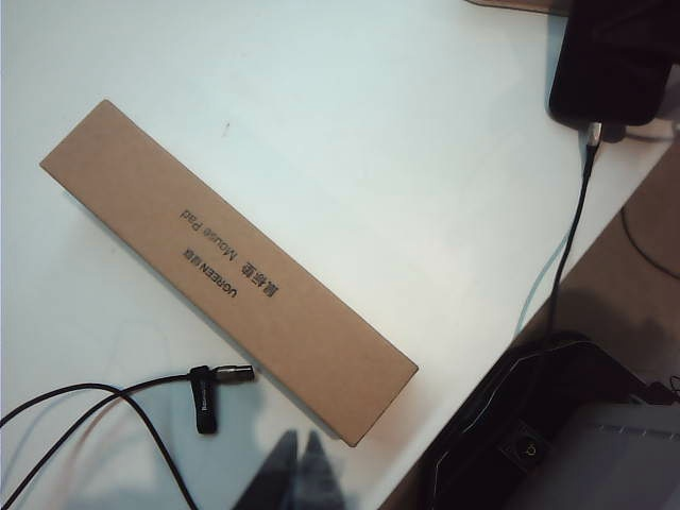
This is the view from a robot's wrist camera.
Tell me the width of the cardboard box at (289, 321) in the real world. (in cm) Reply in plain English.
The physical width of the cardboard box at (289, 321) comes out to 6.4 cm.
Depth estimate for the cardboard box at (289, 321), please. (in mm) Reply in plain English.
The estimated depth of the cardboard box at (289, 321) from the camera is 319 mm.
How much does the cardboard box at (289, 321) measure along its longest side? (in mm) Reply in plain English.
The length of the cardboard box at (289, 321) is about 290 mm.
